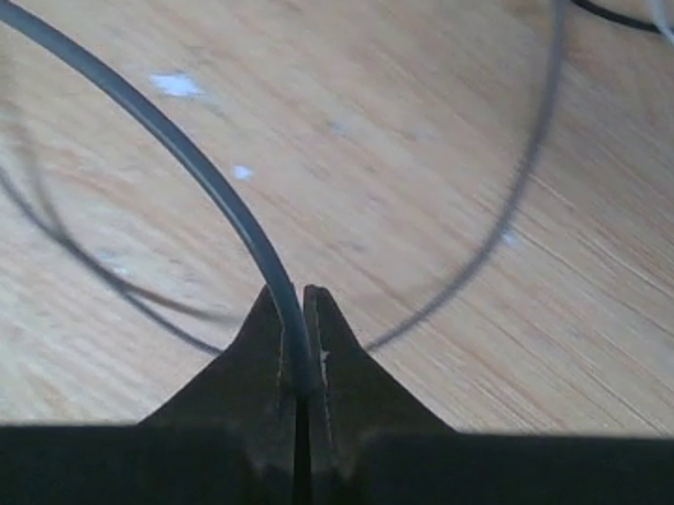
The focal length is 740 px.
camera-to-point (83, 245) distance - 25 cm.
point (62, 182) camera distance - 24 cm.
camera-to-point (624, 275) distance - 25 cm.
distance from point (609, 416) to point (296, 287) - 12 cm.
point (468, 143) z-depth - 24 cm.
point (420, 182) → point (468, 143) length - 2 cm.
